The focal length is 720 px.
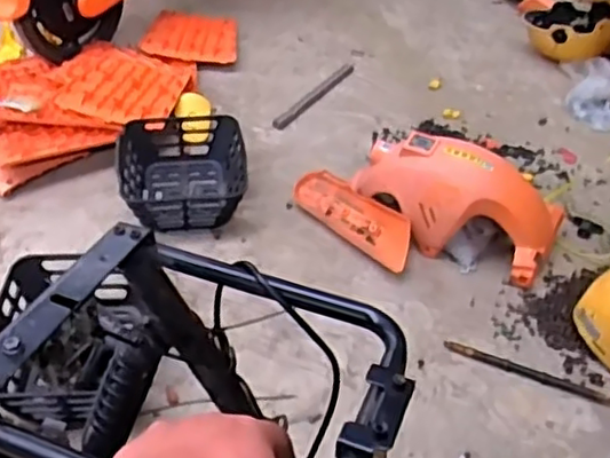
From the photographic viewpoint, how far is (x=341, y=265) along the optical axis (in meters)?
1.597

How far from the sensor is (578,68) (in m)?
2.389

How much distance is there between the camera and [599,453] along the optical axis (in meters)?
1.254

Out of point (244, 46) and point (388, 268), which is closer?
point (388, 268)

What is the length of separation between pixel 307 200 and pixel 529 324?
589 millimetres

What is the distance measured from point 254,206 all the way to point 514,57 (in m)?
1.204

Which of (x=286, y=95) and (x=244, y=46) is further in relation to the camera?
(x=244, y=46)

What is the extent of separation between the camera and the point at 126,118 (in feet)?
6.117

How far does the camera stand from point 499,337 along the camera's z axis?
1.449 meters

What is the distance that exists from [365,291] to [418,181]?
0.268 meters

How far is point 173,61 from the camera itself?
224.8 cm

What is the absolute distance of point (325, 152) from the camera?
77.28 inches

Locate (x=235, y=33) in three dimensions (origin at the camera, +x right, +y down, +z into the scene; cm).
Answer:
(-23.7, -66.2, 245.0)

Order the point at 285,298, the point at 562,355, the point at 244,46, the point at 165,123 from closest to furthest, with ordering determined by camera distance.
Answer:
the point at 285,298 < the point at 562,355 < the point at 165,123 < the point at 244,46

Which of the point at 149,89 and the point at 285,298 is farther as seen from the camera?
the point at 149,89

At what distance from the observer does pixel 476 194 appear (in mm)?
1521

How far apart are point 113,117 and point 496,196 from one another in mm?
986

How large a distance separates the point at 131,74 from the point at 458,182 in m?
1.035

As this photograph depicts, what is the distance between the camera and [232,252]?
63.20 inches

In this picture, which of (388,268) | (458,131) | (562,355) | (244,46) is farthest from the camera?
(244,46)

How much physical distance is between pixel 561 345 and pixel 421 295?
287 millimetres

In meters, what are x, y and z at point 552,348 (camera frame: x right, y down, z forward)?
(0.484, 0.234, 1.431)

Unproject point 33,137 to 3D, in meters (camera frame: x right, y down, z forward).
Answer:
(-0.691, -0.232, 1.827)
